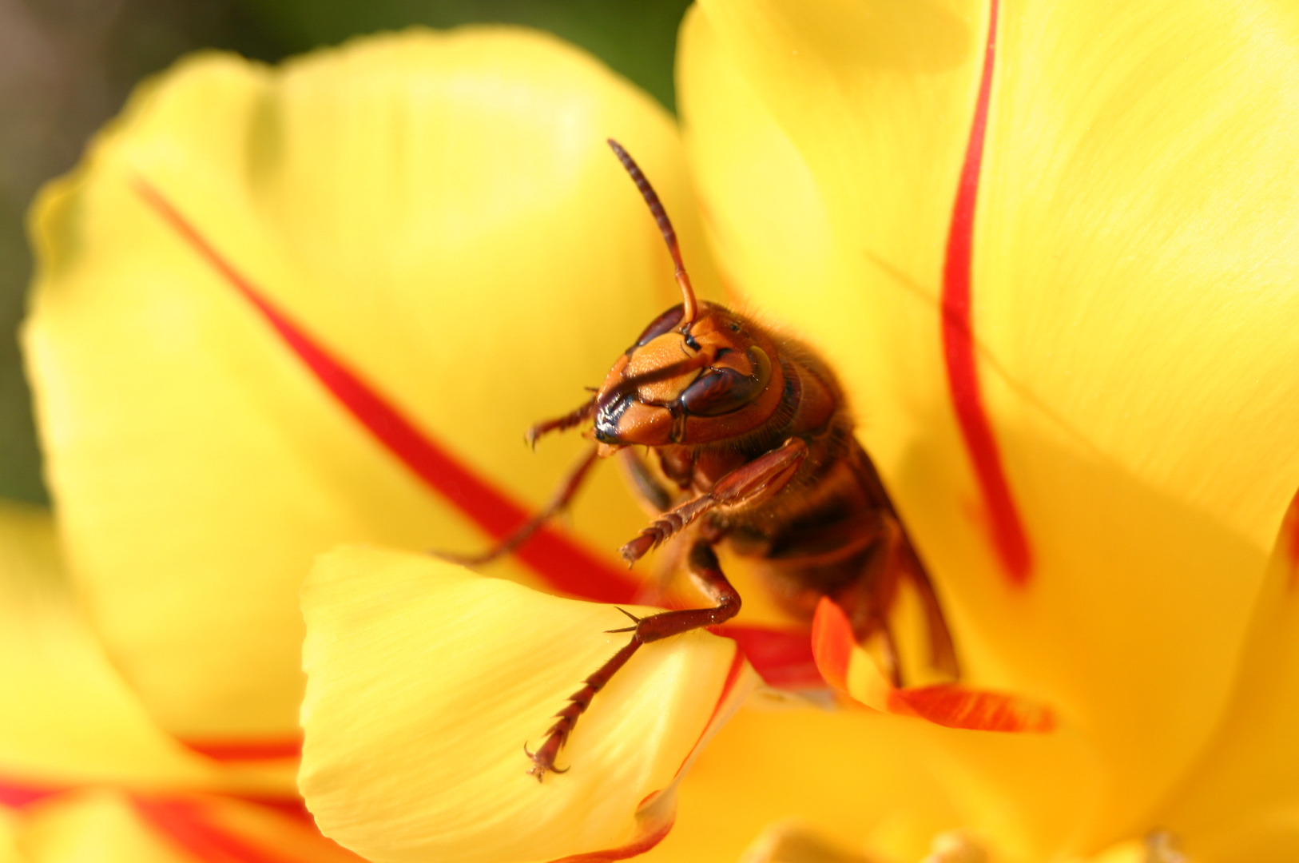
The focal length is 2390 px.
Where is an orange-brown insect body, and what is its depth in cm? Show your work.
Position in the image: (740, 479)
Edges: (611, 141), (896, 682)
Size in the image = sqrt((896 - 611)^2 + (682 - 141)^2) = 611 px
Actual size ≈ 2.4 cm
Distance from the camera = focal length * actual size / size in the image = 2390 * 2.4 / 611 = 9.4 cm
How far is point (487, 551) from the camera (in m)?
0.110
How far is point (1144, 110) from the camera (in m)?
0.086
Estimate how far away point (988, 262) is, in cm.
9.1
